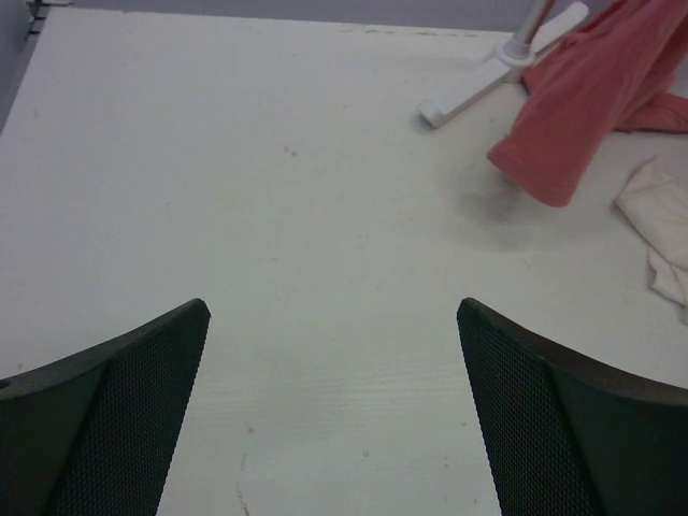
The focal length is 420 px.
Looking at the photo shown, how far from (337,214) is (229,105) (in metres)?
0.194

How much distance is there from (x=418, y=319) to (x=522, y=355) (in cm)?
28.9

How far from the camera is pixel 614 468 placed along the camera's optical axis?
68mm

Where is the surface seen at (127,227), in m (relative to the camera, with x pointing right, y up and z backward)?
(-0.215, 0.033, -0.401)

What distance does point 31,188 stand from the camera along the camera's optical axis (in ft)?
1.347

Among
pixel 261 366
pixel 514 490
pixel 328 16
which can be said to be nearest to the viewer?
pixel 514 490

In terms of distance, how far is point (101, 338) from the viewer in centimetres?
35.0

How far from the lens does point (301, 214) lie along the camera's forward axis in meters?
0.429

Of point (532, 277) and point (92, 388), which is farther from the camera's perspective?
point (532, 277)

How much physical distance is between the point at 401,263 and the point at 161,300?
0.736 ft

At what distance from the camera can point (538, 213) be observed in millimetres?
464

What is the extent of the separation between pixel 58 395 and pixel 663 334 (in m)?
0.496

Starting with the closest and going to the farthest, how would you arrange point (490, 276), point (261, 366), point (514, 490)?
1. point (514, 490)
2. point (261, 366)
3. point (490, 276)

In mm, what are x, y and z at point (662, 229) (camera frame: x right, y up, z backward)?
(356, 36, -472)

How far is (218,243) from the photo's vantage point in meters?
0.404

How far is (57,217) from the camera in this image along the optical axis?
0.398 m

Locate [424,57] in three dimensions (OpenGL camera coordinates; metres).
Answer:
(0.100, 0.279, -0.571)

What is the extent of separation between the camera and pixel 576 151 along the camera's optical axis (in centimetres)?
34.5

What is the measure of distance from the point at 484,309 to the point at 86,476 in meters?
0.111

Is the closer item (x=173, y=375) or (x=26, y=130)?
(x=173, y=375)

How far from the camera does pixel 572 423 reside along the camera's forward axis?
8.0cm

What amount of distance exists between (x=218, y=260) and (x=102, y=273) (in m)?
0.103

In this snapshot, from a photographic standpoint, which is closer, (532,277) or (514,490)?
(514,490)
